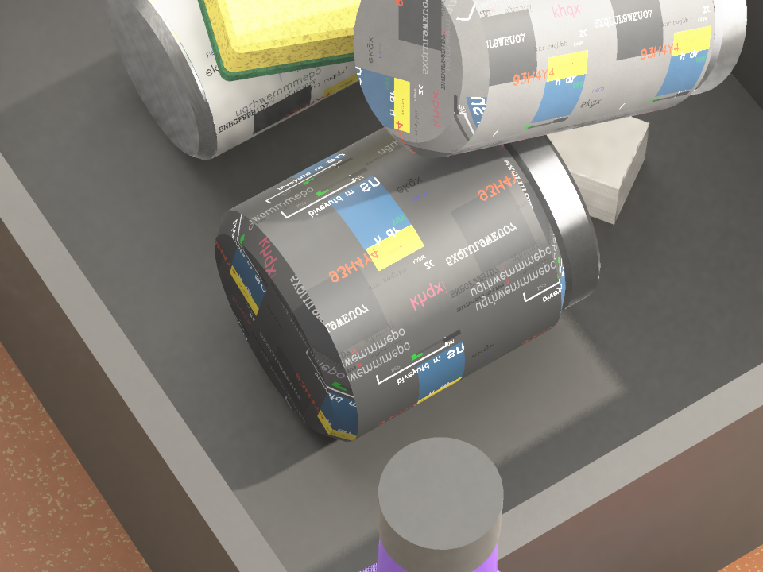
### 73 cm — is the point at 374,78 closer than that to the camera? Return JSON.
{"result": false}

### Can you tell how far the jar @ 402,272 is from the camera? Give it in centimeters. Return JSON.
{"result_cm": 101.0}

### What distance is the point at 42,403 from the camera at? Give it in centimeters. Return JSON.
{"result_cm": 108.0}

### Estimate how far from the lens the point at 582,271 is. Give it in centimeters. Return JSON.
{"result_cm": 104.5}

